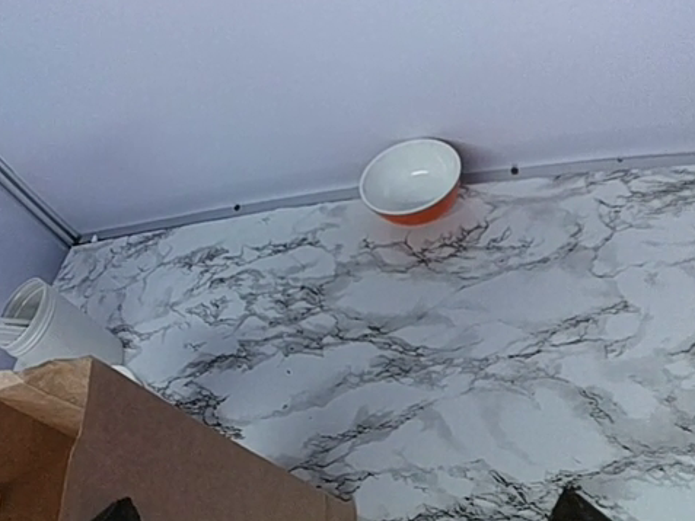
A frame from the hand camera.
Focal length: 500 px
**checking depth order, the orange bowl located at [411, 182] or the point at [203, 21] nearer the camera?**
point at [203, 21]

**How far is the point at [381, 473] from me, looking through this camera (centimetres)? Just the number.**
41.9

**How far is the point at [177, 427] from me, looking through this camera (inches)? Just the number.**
8.4

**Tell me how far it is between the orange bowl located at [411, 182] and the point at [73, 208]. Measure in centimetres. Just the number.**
66.5

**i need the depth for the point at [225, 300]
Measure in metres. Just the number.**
0.629

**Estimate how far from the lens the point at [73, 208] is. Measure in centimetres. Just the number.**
86.9

